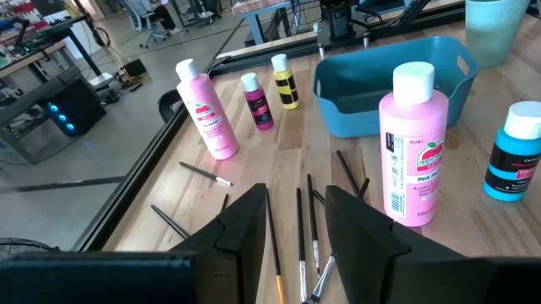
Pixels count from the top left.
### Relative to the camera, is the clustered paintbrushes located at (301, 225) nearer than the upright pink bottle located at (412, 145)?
No

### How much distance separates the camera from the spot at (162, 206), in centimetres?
~41.2 cm

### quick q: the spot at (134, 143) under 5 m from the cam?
Yes

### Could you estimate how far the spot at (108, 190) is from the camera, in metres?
~2.040 m

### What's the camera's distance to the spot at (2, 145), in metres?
~2.724 m

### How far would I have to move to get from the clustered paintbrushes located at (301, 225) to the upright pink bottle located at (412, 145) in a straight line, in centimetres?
~15.5 cm

